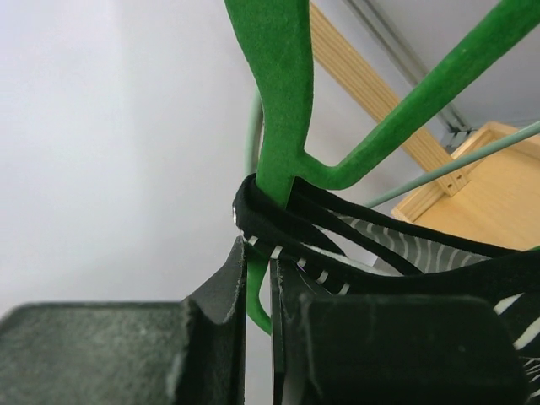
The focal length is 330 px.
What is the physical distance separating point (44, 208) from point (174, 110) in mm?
227

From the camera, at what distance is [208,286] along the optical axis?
92 millimetres

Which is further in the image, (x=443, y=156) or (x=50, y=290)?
(x=443, y=156)

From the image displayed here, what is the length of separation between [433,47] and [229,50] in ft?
1.266

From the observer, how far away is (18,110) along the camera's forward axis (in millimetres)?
427

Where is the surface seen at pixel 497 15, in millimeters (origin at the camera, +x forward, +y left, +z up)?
(74, -51, 43)

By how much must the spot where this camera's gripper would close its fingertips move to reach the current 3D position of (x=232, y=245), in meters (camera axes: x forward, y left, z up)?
(0.412, 0.061, -0.051)

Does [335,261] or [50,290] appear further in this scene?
[50,290]

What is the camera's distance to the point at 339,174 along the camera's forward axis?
0.370 feet

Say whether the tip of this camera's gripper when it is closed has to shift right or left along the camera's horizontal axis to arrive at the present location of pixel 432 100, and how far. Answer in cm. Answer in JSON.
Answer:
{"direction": "right", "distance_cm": 4.7}

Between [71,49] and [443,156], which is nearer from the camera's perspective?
[71,49]

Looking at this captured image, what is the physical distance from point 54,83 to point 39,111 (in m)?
0.044

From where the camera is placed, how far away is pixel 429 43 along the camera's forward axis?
61.8 cm

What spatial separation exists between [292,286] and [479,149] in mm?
606

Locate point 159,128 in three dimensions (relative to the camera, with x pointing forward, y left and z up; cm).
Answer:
(49.9, 16.9, 11.4)

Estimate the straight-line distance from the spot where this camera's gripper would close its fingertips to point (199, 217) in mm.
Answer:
401

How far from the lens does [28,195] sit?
439 millimetres

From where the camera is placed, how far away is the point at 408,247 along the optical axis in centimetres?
14.1

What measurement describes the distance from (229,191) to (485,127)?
0.463 metres

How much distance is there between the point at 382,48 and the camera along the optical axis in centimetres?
65.2

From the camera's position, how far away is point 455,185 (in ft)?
1.964

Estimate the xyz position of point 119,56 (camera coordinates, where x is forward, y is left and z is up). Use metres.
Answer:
(0.469, 0.216, 0.212)

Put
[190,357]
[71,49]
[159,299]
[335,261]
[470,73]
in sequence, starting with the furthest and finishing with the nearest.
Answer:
[159,299]
[71,49]
[335,261]
[470,73]
[190,357]

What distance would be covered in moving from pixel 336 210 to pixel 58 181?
0.451m

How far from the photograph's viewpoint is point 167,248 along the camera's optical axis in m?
0.519

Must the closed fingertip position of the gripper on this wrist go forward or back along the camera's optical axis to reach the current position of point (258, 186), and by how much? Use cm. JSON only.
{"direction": "back", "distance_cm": 2.6}

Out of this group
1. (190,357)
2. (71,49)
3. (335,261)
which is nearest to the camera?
(190,357)
